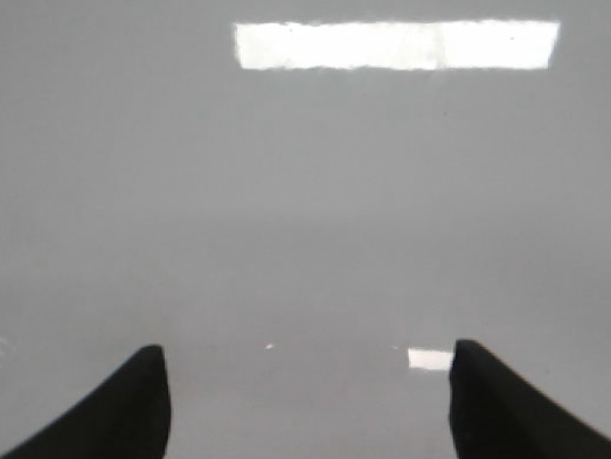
Prompt: Give me the direct distance from the point at column 421, row 124 to the point at column 341, row 244. [cm]
Response: 8.2

Prompt: what's the real distance the point at column 272, row 155 to the point at column 430, row 5
[cm]
Response: 12.4

Prompt: Estimate the camera's range to the point at column 320, row 57. [cm]
Response: 32.7

Prompt: How far does the point at column 341, row 244 lie from the point of view of this shot, in cm?
Response: 31.9

Prompt: 20 cm: is the point at column 421, row 124 farther than that from the camera? Return a boolean.
Response: True

